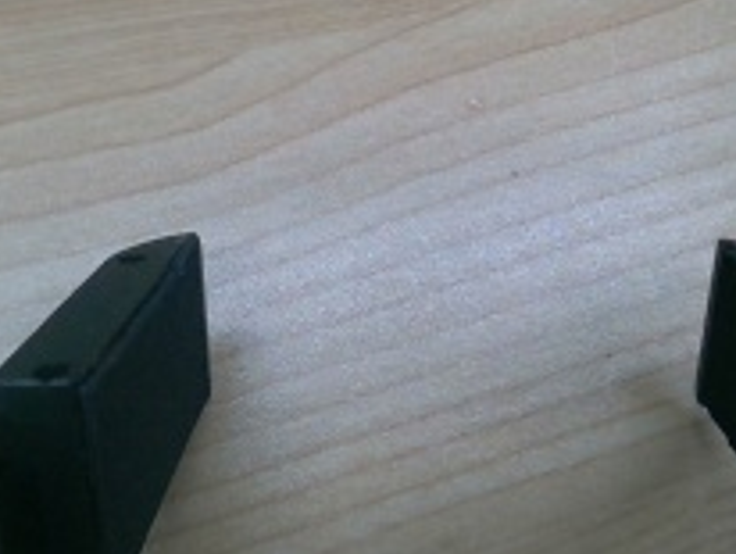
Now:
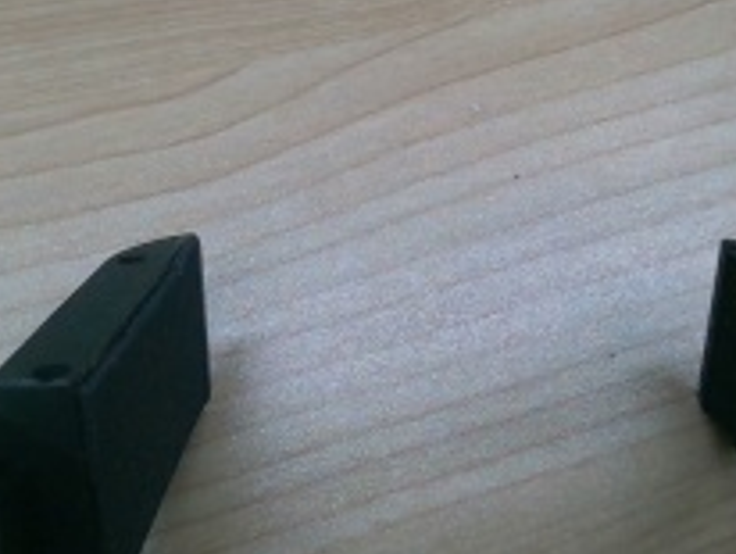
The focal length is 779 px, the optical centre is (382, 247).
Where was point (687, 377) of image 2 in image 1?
[684, 376]
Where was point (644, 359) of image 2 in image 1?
[641, 358]
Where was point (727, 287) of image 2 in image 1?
[723, 287]
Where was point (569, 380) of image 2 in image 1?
[567, 380]
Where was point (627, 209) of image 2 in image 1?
[623, 207]
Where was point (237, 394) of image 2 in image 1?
[238, 395]
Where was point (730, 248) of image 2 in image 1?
[727, 248]
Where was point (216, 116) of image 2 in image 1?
[210, 107]
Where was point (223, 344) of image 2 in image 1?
[223, 344]
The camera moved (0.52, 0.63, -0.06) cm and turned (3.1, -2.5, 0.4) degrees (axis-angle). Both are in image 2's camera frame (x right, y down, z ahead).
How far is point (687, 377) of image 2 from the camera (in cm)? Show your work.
Match in image 1: (684, 376)
Lens distortion: small
Without the rotation = (684, 376) rotated by (-3.1, 2.5, -0.4) degrees = (728, 420)
Parallax in y = 420 − 377 = 43 px
Pixels from centre = 420 − 247 = 173 px
Depth = (focal length × move down − pixels from centre × move ahead) ÷ parallax = (779 × 0.63 − 173 × (-0.06)) ÷ 43 = (490.77 − (-10.38)) ÷ 43 = 501.15 ÷ 43 = 11.7 cm
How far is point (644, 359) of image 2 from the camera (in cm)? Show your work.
Match in image 1: (641, 358)
Lens distortion: small
Without the rotation = (641, 358) rotated by (-3.1, 2.5, -0.4) degrees = (683, 402)
Parallax in y = 402 − 359 = 43 px
Pixels from centre = 402 − 247 = 155 px
Depth = (focal length × move down − pixels from centre × move ahead) ÷ parallax = (779 × 0.63 − 155 × (-0.06)) ÷ 43 = (490.77 − (-9.3)) ÷ 43 = 500.07 ÷ 43 = 11.6 cm
